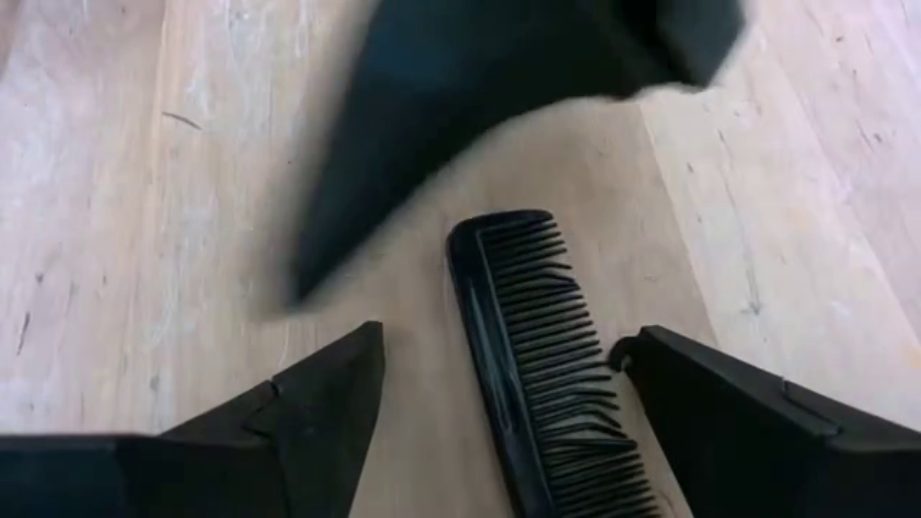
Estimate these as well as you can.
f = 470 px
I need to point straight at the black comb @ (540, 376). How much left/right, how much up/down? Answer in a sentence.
Centering the claw on the black comb @ (540, 376) means moving it 0.007 m to the right and 0.006 m down.
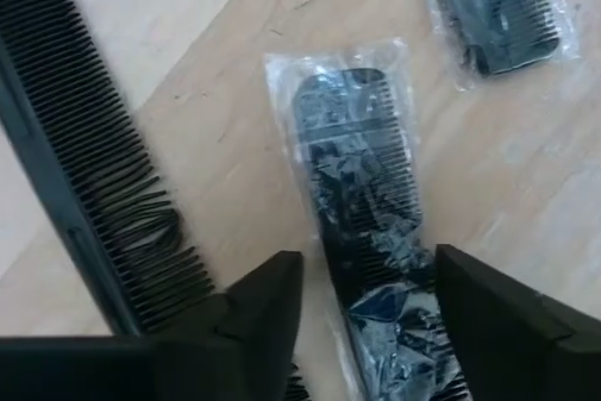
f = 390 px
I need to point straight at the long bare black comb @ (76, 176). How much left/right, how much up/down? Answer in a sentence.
Centering the claw on the long bare black comb @ (76, 176) means moving it 0.072 m to the left and 0.027 m up.
